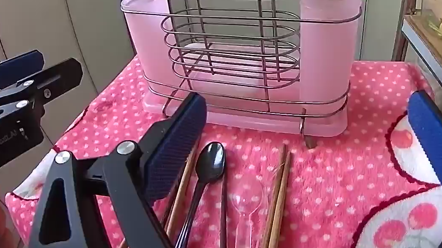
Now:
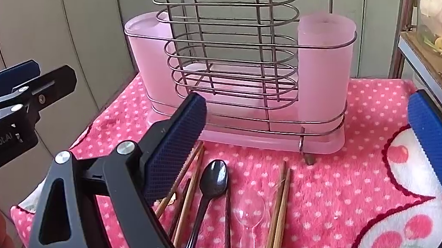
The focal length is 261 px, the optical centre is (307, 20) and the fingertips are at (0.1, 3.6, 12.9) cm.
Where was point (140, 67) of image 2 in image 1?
[137, 47]
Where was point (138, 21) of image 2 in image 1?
out of view
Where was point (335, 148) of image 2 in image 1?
[337, 131]
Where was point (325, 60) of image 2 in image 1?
[329, 36]
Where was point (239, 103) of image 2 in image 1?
[238, 83]
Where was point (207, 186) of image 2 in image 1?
[203, 170]
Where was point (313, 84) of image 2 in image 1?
[315, 61]
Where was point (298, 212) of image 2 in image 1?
[298, 198]
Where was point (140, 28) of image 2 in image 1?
[137, 4]
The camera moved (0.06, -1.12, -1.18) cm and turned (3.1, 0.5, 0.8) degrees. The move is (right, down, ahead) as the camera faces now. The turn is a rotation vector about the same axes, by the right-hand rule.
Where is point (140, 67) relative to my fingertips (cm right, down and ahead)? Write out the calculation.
Same point in image 1: (137, 47)
Lens distortion: too large to triangulate
Depth ≈ 27.8 cm
Right of the camera ≈ -21.2 cm
Down from the camera ≈ 6.1 cm
From the fingertips = (right, down, depth) - fingertips = (-21.2, 6.1, 27.8) - (0.1, 3.6, 12.9) = (-21.3, 2.5, 14.9) cm
Is that point where the fingertips would close? no
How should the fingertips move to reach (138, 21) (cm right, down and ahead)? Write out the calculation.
Same point in image 1: out of view, so can't triangulate
Depth ≈ 28.1 cm
Right of the camera ≈ -21.5 cm
Down from the camera ≈ 0.2 cm
From the fingertips = (right, down, depth) - fingertips = (-21.5, 0.2, 28.1) - (0.1, 3.6, 12.9) = (-21.6, -3.4, 15.2) cm
Is that point where the fingertips would close? no
